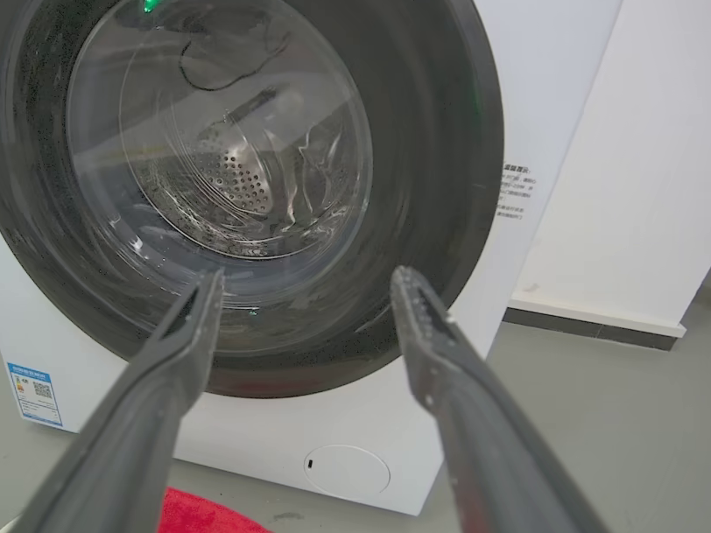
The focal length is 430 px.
The distance from the camera to the white wall at (x=662, y=166) is 943mm.
The spot at pixel (x=389, y=466) sits 588mm from the camera.
The distance from the white wall at (x=662, y=166) to the spot at pixel (x=20, y=210) is 1121mm.
Between the spot at pixel (x=534, y=145) and the spot at pixel (x=10, y=495), the one that lies farther from the camera is the spot at pixel (x=10, y=495).
The spot at pixel (x=561, y=411) is at a depth of 906mm.
